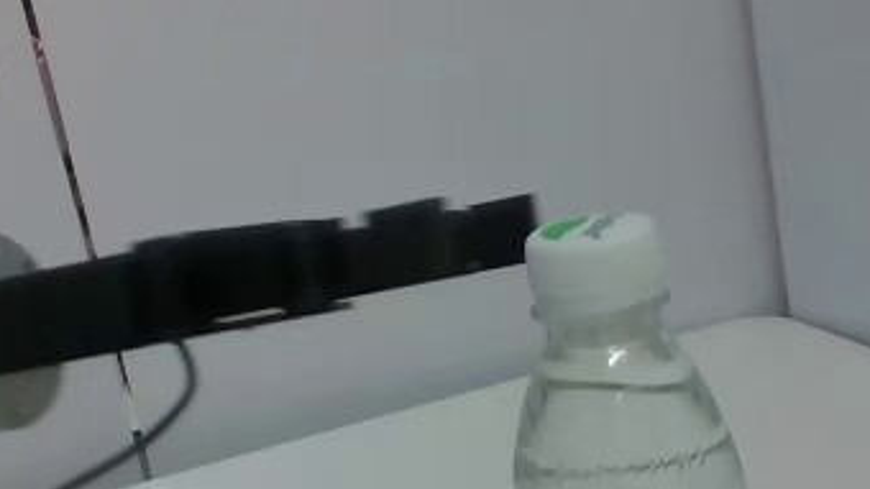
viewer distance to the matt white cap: 35 centimeters
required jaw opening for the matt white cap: 3 centimeters
